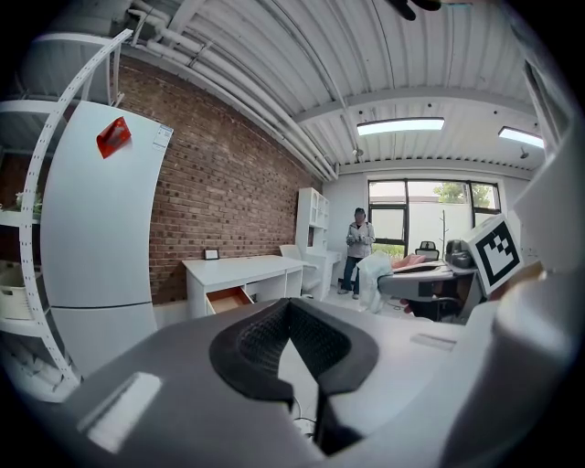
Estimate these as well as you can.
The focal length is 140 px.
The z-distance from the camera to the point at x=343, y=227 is 127.0 in.
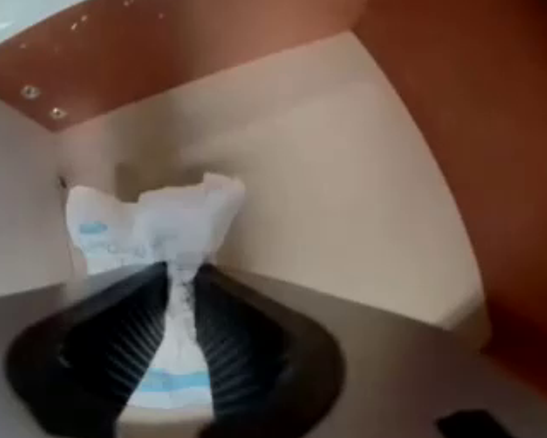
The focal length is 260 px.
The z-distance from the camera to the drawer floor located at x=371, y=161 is 7.6 in.
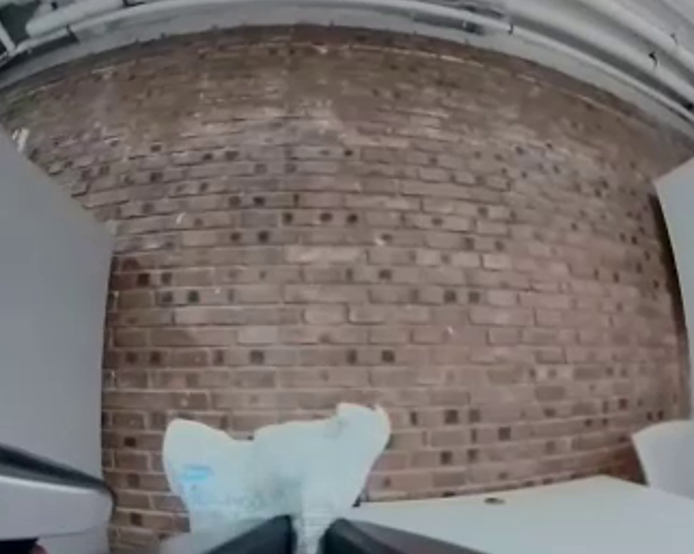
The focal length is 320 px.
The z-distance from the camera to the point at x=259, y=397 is 31.5 in.
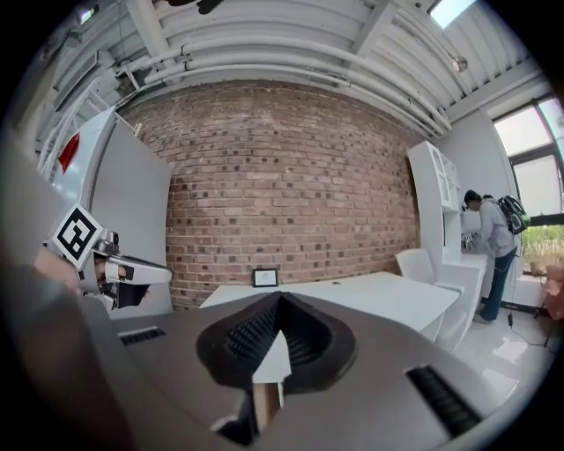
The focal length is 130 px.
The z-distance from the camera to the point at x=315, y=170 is 35.3 in.
